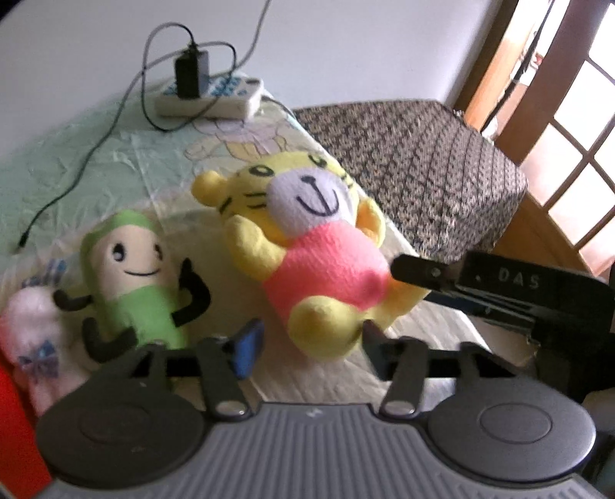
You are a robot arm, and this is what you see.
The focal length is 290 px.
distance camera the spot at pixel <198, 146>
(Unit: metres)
Approximately 0.314 metres.
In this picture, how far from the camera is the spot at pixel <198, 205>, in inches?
Approximately 10.4 inches.
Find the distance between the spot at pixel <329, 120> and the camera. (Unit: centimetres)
Approximately 61.5 centimetres.
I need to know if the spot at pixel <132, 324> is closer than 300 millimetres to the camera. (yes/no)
Yes.
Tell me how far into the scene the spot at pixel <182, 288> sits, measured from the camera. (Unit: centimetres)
Approximately 17.6 centimetres.
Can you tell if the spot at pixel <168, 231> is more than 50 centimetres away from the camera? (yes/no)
No.
